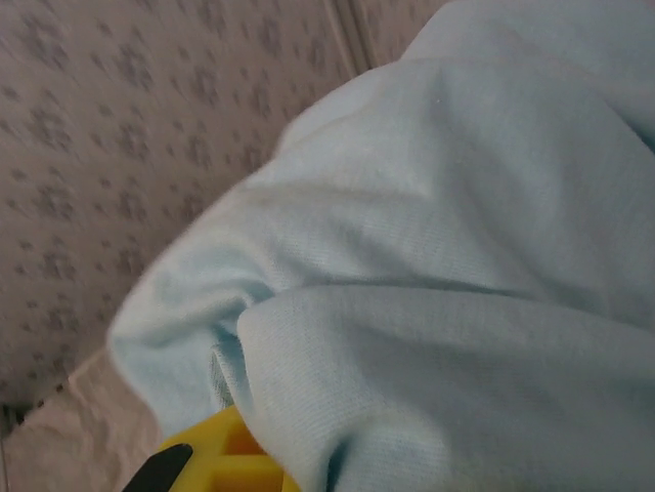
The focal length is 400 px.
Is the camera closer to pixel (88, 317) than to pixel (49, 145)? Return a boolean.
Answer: False
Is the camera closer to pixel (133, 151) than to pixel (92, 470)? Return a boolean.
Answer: False
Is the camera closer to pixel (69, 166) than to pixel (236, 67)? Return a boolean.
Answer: True
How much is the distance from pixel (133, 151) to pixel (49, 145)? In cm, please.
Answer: 8.9
